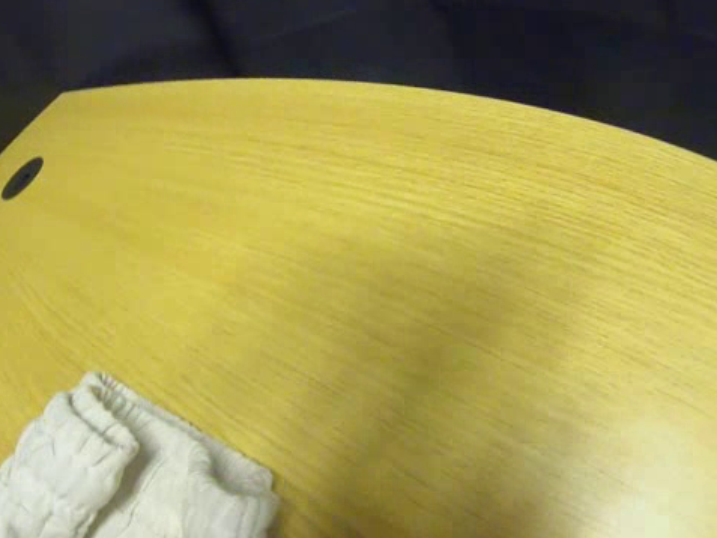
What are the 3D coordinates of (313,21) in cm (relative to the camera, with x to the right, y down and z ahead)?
(-2.7, -32.7, 49.5)

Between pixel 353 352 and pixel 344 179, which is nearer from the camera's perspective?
pixel 353 352

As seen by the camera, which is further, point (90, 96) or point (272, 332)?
point (90, 96)

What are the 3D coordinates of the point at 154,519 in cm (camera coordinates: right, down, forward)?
(-6.2, 9.2, 12.6)

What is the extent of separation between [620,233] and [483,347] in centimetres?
7.4

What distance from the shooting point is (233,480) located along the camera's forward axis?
5.27 inches

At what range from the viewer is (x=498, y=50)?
0.51 metres

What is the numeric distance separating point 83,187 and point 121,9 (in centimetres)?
33.9

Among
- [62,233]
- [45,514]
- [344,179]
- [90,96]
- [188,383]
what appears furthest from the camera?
[90,96]

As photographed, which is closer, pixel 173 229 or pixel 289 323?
pixel 289 323

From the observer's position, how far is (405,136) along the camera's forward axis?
221mm

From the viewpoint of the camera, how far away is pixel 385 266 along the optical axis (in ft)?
0.59

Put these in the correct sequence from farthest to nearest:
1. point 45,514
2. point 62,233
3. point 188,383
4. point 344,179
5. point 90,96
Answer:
point 90,96, point 62,233, point 344,179, point 188,383, point 45,514

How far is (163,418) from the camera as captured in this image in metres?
0.16

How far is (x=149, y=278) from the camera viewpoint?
214mm

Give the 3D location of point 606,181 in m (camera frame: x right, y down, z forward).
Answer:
(0.103, -0.044, 0.176)

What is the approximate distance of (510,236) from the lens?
17.3 centimetres

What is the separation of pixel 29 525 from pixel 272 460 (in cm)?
8.9

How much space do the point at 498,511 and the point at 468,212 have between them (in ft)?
0.39

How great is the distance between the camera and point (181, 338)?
0.611ft

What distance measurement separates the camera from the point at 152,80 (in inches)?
20.71

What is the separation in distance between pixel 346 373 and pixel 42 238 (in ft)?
0.81

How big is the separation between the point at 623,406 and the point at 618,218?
7.8 centimetres
